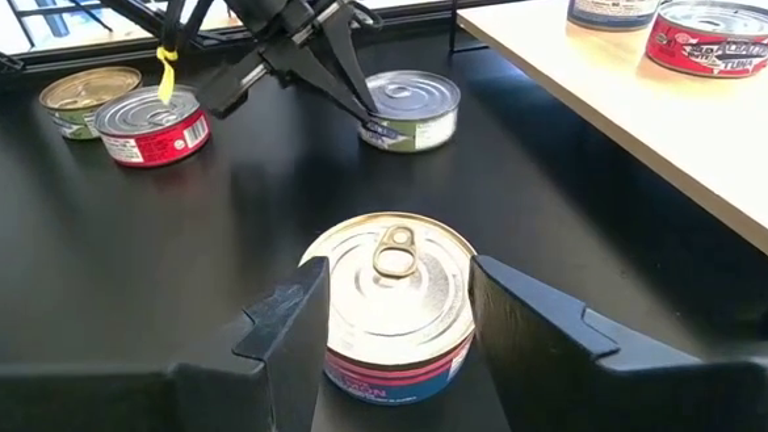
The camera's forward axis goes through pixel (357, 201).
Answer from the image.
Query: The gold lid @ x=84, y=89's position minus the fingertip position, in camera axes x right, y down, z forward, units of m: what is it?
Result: -0.264, -0.119, 0.272
